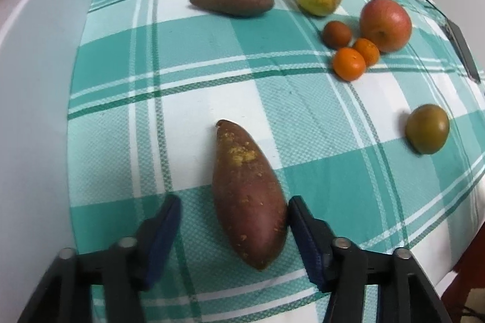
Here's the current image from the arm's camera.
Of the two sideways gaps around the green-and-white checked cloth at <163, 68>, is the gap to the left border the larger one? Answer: no
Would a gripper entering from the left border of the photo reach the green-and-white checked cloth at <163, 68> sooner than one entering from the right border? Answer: yes
